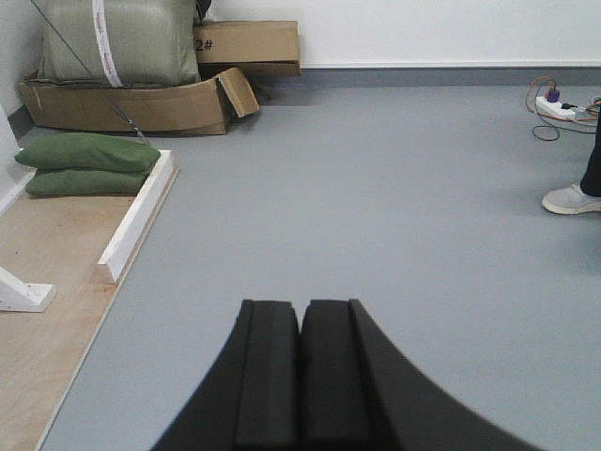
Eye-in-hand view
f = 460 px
(1) How far does the camera sit from the surface at (x=479, y=353)?
Solution: 3.8ft
(2) What depth would a depth sensor at the camera report for the surface at (x=513, y=93)?
Solution: 8.1ft
(3) What's the camera's distance to the surface at (x=88, y=80)?
Solution: 6.4ft
